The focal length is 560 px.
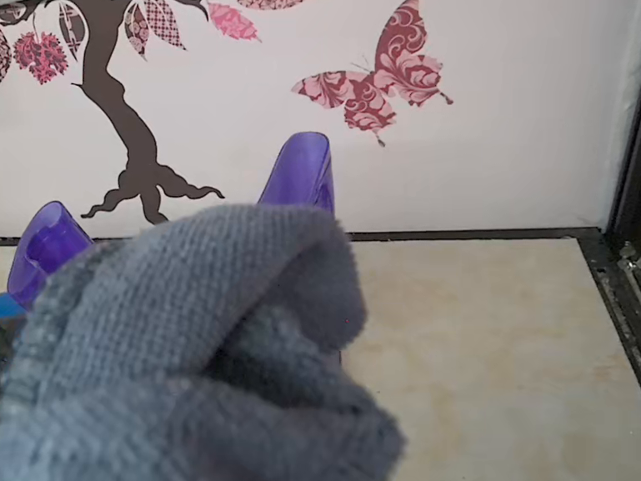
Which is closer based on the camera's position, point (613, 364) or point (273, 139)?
point (613, 364)

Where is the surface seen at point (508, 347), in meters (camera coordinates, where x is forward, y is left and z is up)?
(0.730, -0.186, -0.105)

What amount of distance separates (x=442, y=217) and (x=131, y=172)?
46.2 centimetres

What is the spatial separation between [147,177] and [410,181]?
1.270 feet

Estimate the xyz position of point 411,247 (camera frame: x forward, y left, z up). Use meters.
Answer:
(0.855, -0.109, -0.005)

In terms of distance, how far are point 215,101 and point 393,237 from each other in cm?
32.6

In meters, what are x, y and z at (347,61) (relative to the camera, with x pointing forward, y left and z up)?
(0.767, -0.028, 0.217)

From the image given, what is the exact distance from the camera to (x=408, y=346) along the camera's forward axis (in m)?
0.735

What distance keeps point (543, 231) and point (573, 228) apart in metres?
0.031

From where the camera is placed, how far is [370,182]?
0.875 metres

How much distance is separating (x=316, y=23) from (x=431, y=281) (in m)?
0.336

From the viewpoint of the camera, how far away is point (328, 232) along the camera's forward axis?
9.1cm

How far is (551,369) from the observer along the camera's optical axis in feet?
2.325

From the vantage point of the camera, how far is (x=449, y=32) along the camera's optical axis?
2.450 feet

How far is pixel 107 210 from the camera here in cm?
91.4

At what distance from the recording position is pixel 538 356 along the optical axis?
0.723m

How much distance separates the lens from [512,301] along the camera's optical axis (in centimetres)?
77.8

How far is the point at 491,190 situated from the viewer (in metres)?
0.880

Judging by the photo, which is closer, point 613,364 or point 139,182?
point 613,364

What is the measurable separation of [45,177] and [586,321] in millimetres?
757
